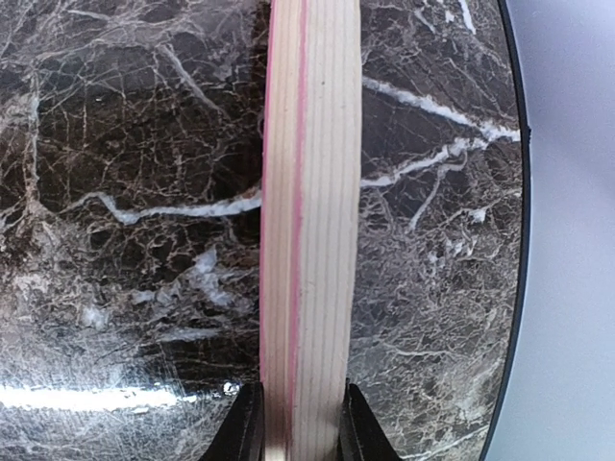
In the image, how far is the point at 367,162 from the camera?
0.114 meters

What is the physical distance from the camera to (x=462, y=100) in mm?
125

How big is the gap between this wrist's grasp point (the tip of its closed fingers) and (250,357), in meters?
0.025

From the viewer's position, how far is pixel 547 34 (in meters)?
0.161

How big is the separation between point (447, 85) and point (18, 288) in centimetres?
18.3

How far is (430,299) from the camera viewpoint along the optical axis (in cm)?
13.0

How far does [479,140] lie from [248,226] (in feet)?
0.358

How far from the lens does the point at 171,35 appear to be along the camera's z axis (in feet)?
0.293

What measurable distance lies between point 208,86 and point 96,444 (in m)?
0.140

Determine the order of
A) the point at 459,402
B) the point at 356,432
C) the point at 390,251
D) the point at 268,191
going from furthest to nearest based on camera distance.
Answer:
the point at 459,402 → the point at 390,251 → the point at 268,191 → the point at 356,432

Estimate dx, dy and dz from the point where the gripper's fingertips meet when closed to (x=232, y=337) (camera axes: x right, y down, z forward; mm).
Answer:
(-23, -16, 13)

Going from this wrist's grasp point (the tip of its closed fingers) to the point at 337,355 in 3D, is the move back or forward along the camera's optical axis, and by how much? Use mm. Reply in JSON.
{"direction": "back", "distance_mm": 22}

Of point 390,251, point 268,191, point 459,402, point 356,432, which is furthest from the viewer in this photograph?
point 459,402

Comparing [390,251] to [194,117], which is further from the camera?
[390,251]

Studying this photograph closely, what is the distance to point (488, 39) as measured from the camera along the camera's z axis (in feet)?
0.420

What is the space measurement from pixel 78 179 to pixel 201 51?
0.057m

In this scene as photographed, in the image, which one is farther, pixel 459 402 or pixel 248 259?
pixel 459 402

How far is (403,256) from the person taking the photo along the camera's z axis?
12.3cm

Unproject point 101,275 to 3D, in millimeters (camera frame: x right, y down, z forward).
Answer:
(-63, 14, 92)

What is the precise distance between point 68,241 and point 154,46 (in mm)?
68

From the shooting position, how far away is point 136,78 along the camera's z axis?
8.8 cm

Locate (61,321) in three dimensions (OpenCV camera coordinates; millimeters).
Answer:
(-80, 30, 88)

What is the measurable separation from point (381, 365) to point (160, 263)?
95mm

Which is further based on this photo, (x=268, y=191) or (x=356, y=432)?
(x=268, y=191)

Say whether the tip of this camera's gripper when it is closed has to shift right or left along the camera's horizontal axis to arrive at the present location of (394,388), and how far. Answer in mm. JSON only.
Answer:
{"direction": "right", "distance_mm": 42}

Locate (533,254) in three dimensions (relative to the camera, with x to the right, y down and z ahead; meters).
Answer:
(0.179, 0.018, 0.207)

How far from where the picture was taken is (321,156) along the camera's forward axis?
67 millimetres
